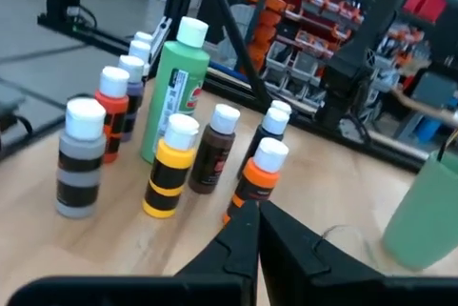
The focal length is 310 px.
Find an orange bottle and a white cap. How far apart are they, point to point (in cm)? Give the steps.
Orange bottle: pixel (259, 178), depth ≈ 28.1 cm
White cap: pixel (86, 112), depth ≈ 22.2 cm
Gap across the image ≈ 14.1 cm
Depth gap = 28.1 - 22.2 = 5.9 cm
Distance = √(gap across the image² + depth gap²) = √(14.1² + 5.9²) = 15.3 cm
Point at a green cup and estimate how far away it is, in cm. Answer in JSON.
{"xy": [448, 207], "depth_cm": 30.8}
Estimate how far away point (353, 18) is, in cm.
192.8
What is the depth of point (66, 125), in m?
0.226
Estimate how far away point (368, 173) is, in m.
0.551
